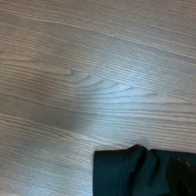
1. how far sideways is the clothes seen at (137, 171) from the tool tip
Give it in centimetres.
right: 11.3
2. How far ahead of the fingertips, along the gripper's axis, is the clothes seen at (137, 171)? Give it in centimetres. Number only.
19.0
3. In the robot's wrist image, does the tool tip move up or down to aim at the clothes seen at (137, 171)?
down
